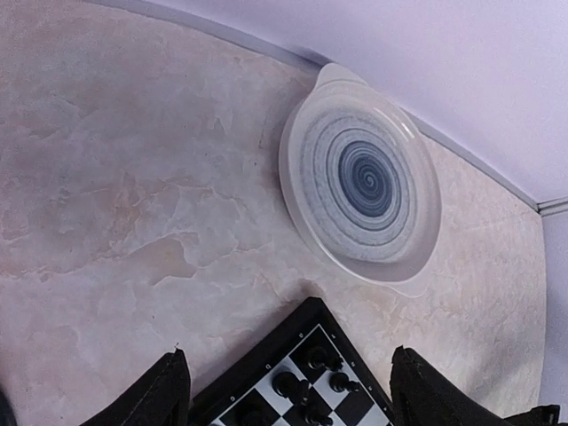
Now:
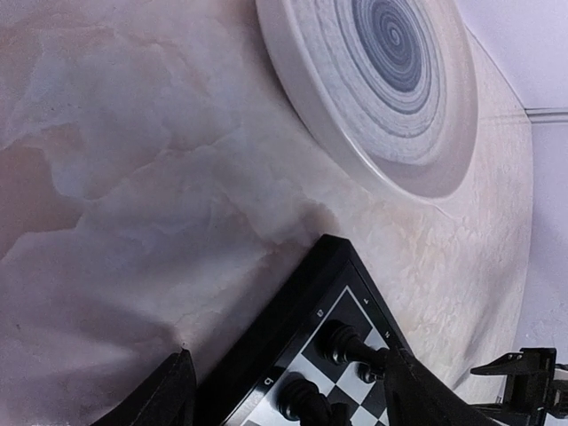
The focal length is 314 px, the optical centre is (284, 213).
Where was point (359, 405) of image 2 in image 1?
[332, 410]
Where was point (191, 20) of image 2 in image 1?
[248, 186]
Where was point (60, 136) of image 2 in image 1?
[189, 237]
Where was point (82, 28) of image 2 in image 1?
[198, 188]
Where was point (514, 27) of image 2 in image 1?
[499, 140]
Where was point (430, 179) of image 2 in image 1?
[392, 271]
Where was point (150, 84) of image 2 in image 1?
[229, 218]
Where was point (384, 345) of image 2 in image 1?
[354, 372]
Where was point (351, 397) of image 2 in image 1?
[327, 399]
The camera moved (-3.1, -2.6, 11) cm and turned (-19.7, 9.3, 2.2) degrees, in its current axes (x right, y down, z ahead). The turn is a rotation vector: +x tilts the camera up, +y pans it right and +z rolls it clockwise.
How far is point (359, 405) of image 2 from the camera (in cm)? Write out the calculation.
Match in image 1: (332, 410)
Lens distortion: too large to triangulate
Depth by eye ~ 13.1 cm
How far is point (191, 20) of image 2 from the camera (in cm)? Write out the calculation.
Match in image 1: (248, 186)
Lens distortion: too large to triangulate
Depth by eye ~ 9.2 cm
